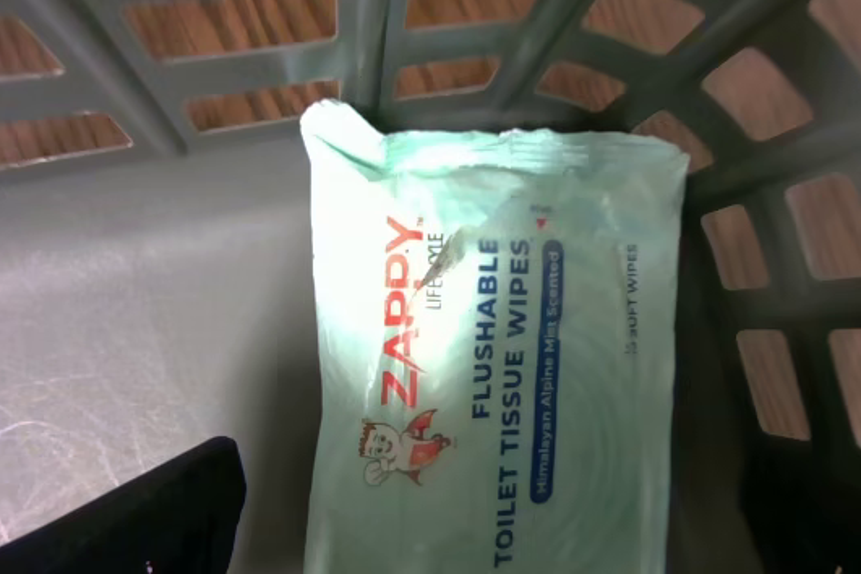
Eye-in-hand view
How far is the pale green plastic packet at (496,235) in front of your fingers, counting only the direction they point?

22 millimeters

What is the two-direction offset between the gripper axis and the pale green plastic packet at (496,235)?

2 millimeters to the right, 37 millimeters up

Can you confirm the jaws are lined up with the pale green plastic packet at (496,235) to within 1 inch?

nope

